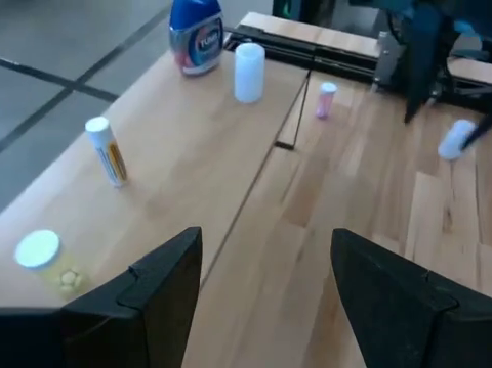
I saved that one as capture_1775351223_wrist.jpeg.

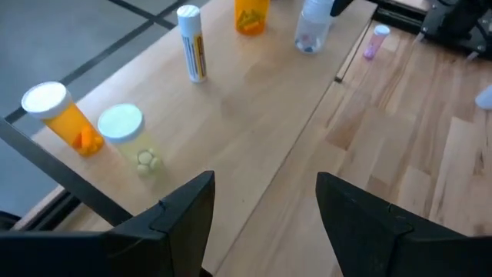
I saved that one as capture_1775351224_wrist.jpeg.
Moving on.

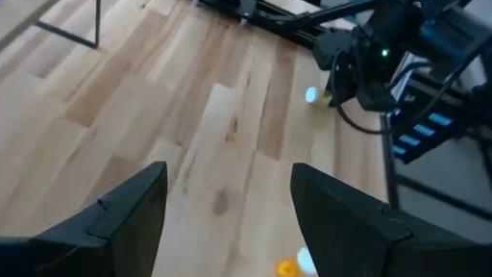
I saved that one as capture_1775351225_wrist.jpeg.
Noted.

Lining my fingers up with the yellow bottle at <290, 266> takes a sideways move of 9 cm right.
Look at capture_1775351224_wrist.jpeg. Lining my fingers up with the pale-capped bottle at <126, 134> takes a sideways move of 8 cm left.
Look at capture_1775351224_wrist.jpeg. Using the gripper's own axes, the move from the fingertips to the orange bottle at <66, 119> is 14 cm left, 1 cm up and 7 cm forward.
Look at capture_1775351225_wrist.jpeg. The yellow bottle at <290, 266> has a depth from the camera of 37 cm.
